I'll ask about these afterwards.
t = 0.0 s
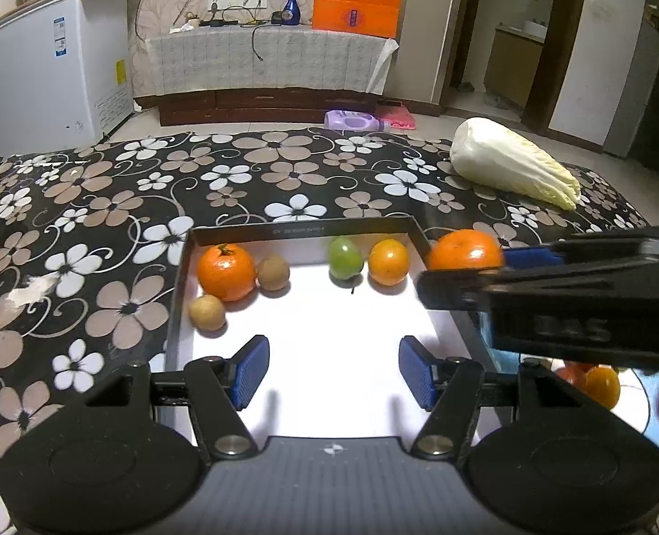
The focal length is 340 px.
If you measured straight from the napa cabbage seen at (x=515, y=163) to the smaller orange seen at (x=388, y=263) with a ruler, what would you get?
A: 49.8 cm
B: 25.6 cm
B: 25.6 cm
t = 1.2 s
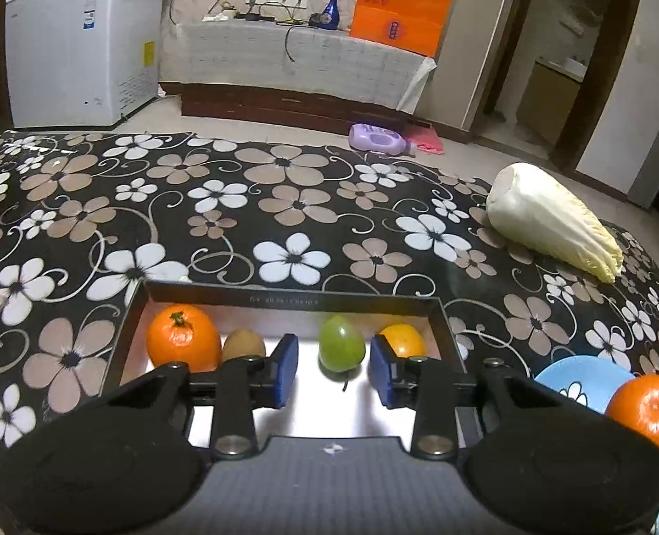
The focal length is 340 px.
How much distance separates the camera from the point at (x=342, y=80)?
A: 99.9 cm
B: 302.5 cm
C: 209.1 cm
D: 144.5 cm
D: 144.5 cm
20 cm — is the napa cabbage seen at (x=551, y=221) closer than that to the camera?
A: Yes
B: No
B: No
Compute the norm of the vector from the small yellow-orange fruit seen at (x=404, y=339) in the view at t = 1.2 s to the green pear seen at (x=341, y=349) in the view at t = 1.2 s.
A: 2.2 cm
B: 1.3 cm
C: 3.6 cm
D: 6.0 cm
C: 3.6 cm
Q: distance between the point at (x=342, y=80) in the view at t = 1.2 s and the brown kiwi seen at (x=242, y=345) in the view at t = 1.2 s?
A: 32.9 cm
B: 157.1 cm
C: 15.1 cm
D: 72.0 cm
B: 157.1 cm
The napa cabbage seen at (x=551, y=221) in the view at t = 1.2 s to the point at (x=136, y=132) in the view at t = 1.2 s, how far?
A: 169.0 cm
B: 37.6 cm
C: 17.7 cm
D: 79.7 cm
A: 169.0 cm
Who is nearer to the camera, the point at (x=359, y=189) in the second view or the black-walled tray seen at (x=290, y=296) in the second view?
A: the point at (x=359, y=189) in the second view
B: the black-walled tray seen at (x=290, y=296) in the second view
B: the black-walled tray seen at (x=290, y=296) in the second view
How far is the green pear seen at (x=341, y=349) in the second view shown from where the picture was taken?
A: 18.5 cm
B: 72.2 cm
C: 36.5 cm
A: 18.5 cm
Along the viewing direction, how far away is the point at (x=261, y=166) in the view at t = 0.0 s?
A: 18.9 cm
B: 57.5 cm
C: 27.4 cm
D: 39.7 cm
D: 39.7 cm
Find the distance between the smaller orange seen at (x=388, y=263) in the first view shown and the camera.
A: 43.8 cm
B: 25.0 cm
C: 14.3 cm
B: 25.0 cm
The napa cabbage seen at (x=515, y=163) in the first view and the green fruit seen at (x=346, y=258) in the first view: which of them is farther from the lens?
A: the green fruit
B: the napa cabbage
B: the napa cabbage
